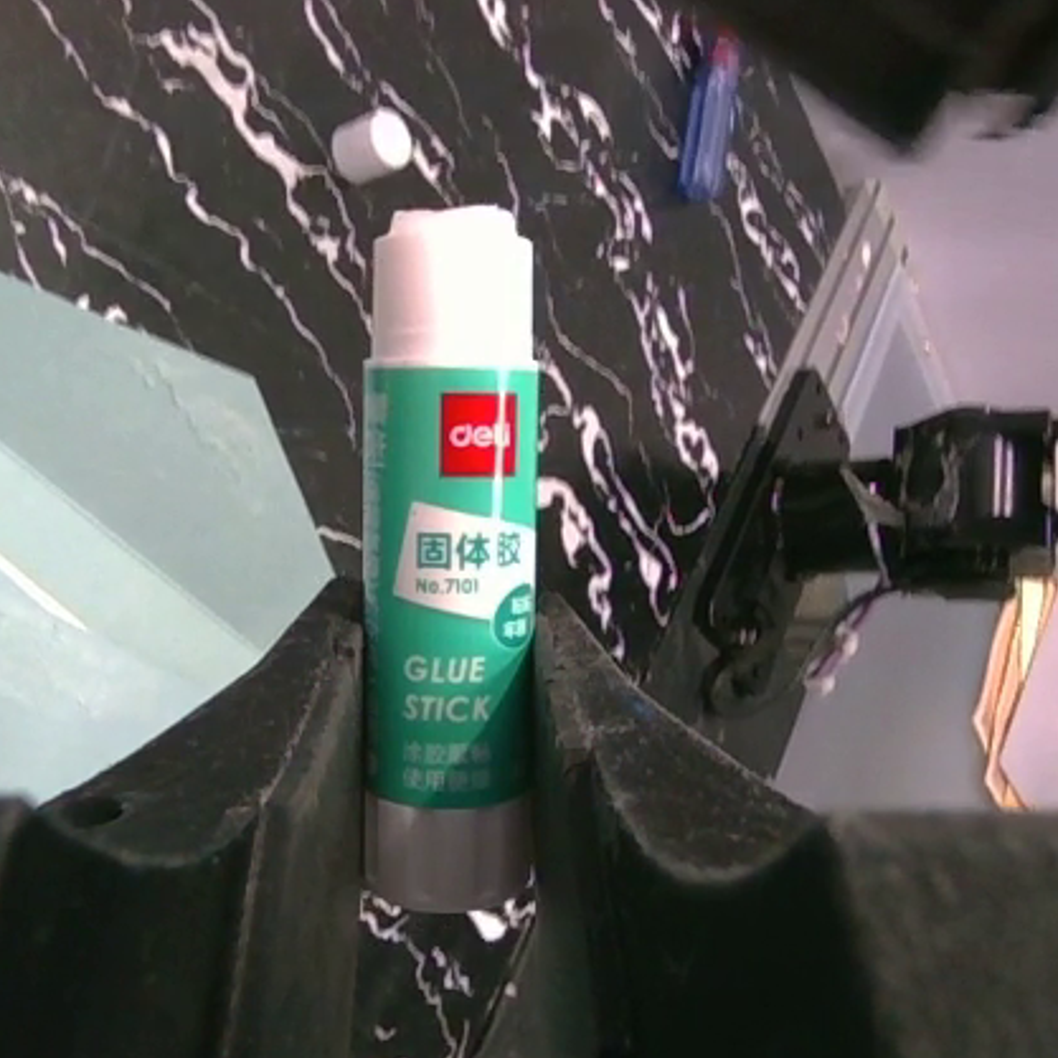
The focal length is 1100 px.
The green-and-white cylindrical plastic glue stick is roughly 1.8 cm across.
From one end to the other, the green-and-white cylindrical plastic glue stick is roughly 7.6 cm.
